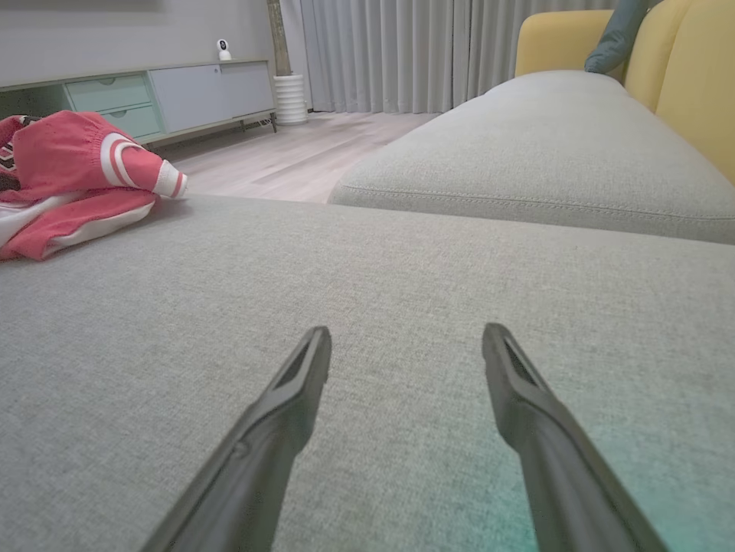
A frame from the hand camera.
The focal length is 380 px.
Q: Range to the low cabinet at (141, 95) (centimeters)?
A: 215.3
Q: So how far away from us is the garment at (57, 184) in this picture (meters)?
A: 0.310
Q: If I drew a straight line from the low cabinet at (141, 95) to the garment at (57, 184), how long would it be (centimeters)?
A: 225.7
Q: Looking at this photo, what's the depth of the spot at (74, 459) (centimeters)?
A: 12.4
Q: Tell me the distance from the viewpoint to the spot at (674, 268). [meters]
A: 0.193
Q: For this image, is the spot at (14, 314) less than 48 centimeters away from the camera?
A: yes
